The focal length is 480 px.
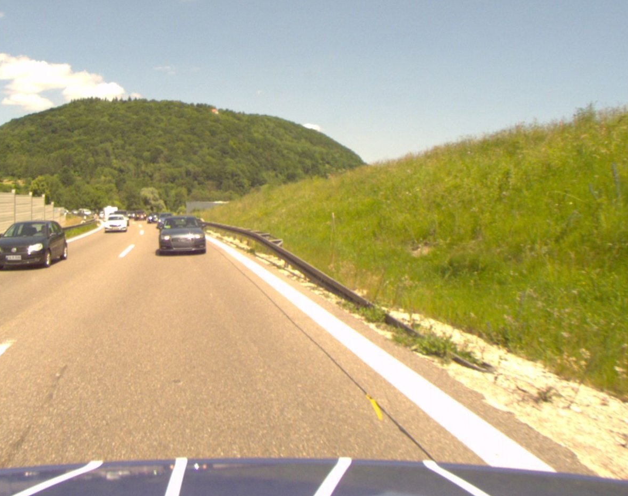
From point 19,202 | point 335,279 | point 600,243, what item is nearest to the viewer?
point 600,243

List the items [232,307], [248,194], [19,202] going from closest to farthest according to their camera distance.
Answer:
1. [232,307]
2. [19,202]
3. [248,194]

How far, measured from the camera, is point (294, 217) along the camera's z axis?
28688 millimetres

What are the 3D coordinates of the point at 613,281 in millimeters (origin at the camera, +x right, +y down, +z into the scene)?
(3979, 434, 8287)

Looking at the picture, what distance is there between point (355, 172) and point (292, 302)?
23.1m

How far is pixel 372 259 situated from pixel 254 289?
4.65m

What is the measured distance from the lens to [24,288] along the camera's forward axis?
33.0ft

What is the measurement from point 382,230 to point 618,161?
6278 mm

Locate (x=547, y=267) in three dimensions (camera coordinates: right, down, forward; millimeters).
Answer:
(3620, 281, 9422)

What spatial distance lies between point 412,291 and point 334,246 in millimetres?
6736

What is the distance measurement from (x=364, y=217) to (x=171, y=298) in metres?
10.9

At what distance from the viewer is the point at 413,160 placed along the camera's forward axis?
2501cm

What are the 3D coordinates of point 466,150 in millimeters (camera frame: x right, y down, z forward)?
(6400, -4507, 24380)

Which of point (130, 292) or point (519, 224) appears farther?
point (519, 224)

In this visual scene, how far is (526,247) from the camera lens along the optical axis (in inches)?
414

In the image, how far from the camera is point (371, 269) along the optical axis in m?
11.7

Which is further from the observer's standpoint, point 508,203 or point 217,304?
point 508,203

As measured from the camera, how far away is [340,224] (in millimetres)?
20719

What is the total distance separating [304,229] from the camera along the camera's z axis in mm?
21253

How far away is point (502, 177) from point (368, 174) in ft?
41.2

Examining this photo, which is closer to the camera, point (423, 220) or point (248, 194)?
point (423, 220)

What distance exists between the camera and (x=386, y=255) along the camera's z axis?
13488 mm

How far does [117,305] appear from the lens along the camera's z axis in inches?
326
